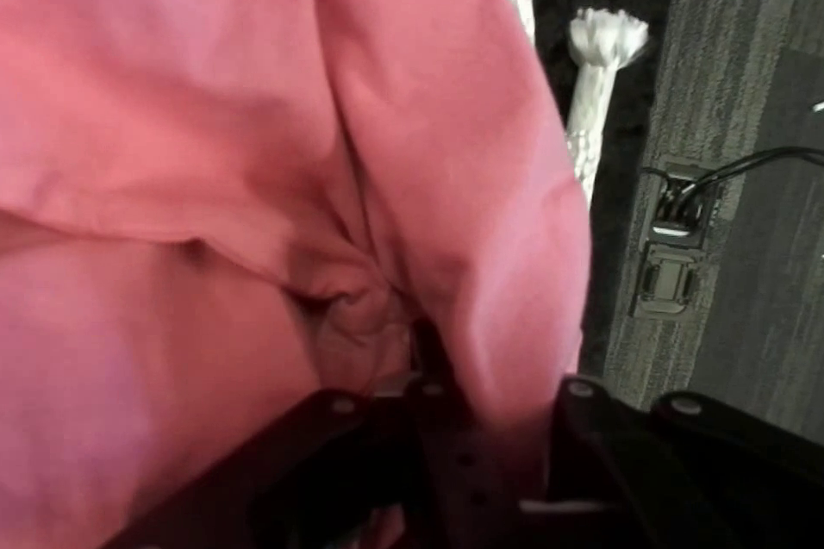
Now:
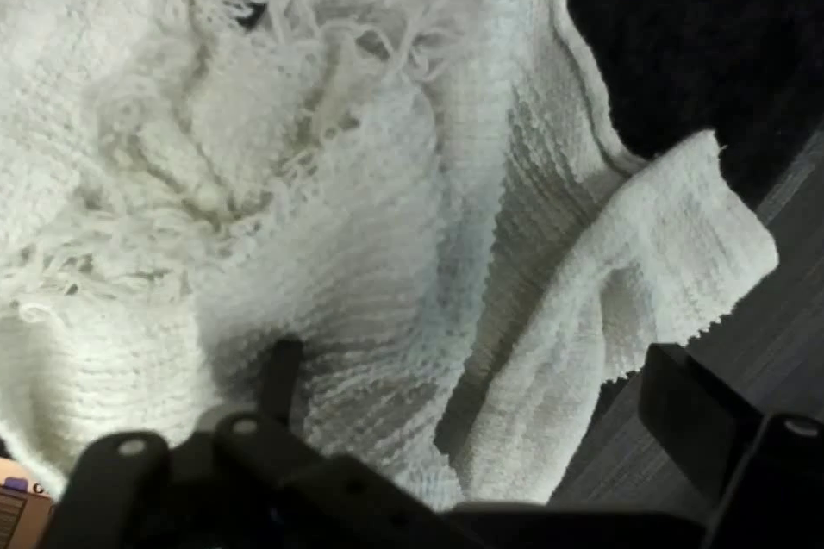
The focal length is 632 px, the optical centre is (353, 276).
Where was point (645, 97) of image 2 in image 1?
out of view
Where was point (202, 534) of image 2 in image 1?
on the gripper
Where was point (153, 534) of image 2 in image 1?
on the gripper
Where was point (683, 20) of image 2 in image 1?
out of view
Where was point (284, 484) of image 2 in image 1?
on the gripper
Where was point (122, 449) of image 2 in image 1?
on the gripper
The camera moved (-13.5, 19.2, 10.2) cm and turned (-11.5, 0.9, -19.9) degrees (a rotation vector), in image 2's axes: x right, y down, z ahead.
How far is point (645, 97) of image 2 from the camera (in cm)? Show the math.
Same point in image 1: out of view, so can't triangulate
Depth by eye ≈ 19.4 cm
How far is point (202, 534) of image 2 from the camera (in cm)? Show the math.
Same point in image 1: it moves with the camera, so can't triangulate
Depth by eye ≈ 11.4 cm
